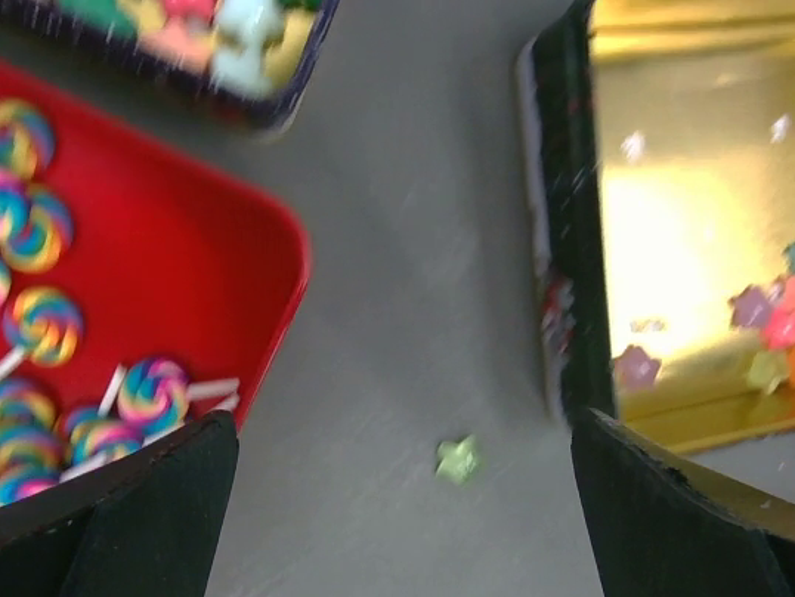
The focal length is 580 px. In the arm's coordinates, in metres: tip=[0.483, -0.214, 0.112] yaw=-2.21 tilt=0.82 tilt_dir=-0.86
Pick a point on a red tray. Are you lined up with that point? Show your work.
Red tray: pixel (185, 268)
Where the gripper would land if it went straight down: (354, 379)
Offset right in the image ≈ -0.063 m
Offset up in the image ≈ 0.045 m
Image right, in the arm's axes = (cos(yaw), sin(yaw)) = (cos(-2.21), sin(-2.21)) = (-0.597, -0.803)
Image up, in the arm's axes = (-sin(yaw), cos(yaw)) = (0.803, -0.597)
Move = offset right × image right + offset up × image up = -0.063 × (-0.597, -0.803) + 0.045 × (0.803, -0.597) = (0.074, 0.024) m
New position = tip + move = (0.483, -0.214) + (0.074, 0.024) = (0.557, -0.190) m
Distance to move = √(0.074² + 0.024²) = 0.078 m
Lined up (within 0.02 m)? 0.078 ≥ 0.02, so no
